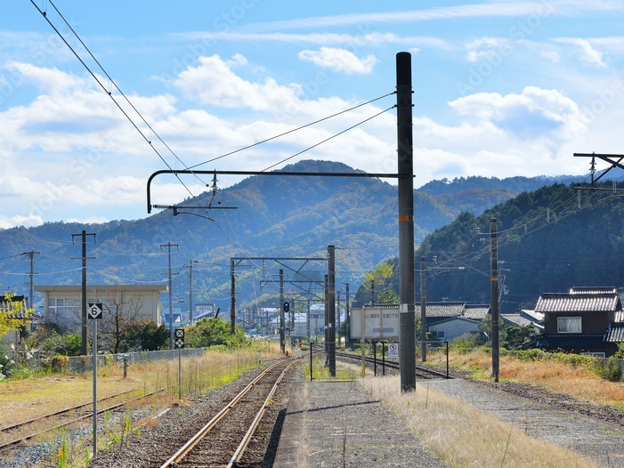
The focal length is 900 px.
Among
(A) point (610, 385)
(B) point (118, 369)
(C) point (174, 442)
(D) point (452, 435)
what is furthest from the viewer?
(B) point (118, 369)

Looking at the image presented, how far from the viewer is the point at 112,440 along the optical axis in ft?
63.8

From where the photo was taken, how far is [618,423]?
2234 centimetres

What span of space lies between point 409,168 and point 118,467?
40.9 ft

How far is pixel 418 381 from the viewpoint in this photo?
37.9 metres

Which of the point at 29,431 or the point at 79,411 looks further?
the point at 79,411

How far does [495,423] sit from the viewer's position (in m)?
19.0

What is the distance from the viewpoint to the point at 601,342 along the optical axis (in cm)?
6779

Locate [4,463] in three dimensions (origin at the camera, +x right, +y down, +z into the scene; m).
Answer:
(-5.70, 4.27, 16.47)

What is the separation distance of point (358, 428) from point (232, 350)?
55.8 metres

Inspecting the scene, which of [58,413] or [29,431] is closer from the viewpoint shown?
[29,431]

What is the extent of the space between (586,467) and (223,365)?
3905cm

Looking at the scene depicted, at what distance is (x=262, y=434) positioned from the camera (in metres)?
21.4

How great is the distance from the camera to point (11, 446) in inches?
753

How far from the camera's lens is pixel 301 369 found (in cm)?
5550

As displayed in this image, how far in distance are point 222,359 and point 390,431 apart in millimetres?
36254

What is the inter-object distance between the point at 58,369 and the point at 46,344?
30.5ft

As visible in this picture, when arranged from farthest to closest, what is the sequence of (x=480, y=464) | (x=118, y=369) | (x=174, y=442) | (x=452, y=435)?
1. (x=118, y=369)
2. (x=174, y=442)
3. (x=452, y=435)
4. (x=480, y=464)

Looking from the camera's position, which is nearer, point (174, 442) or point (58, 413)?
point (174, 442)

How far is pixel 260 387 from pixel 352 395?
10.8m

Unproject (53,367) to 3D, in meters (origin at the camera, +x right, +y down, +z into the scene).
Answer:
(-13.91, 7.23, 47.97)

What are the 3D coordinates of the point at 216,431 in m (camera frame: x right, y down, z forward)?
(-2.33, 4.85, 22.02)

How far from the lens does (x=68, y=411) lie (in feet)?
91.0
